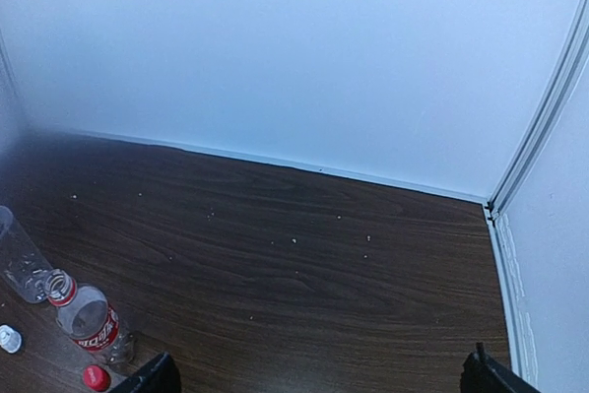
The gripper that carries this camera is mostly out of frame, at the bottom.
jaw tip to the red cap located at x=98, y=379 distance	0.36 metres
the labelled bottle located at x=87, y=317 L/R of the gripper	Left
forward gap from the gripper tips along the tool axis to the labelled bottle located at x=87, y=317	0.12 metres
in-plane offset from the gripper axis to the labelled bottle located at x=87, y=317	0.22 metres to the left / 0.12 metres down
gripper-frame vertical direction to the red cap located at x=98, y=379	Down
